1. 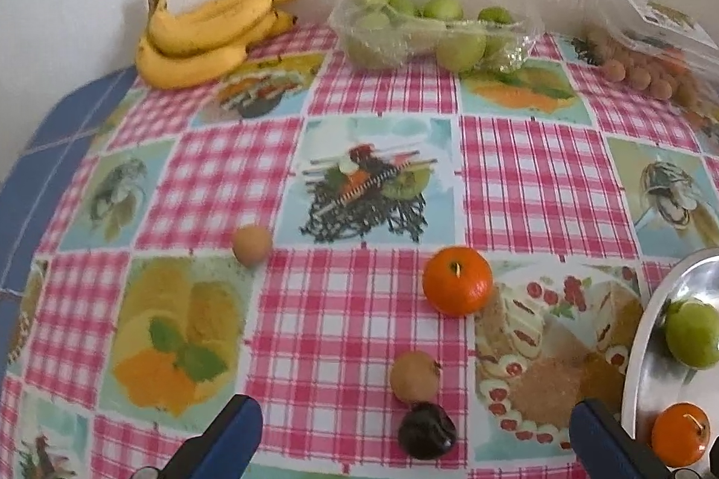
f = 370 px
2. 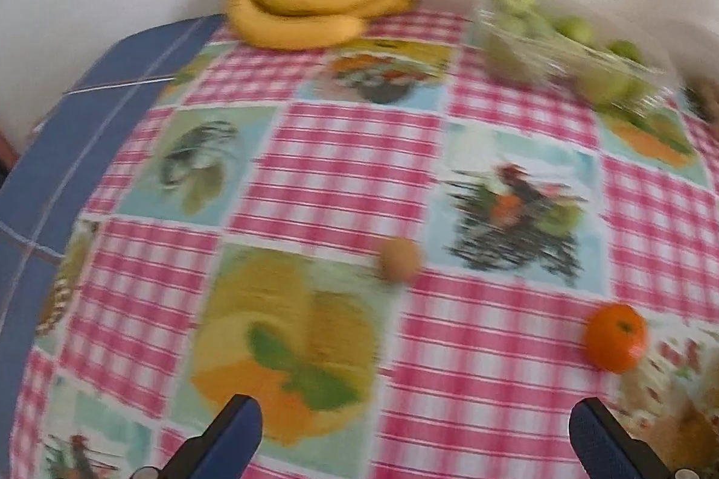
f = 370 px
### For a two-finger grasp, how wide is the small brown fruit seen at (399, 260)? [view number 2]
2.5 centimeters

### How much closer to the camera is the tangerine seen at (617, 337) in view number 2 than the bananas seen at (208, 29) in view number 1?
10.5 centimeters

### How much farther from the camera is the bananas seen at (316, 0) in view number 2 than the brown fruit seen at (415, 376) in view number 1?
8.8 centimeters

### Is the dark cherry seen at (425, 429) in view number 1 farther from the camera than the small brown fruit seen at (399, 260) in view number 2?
no

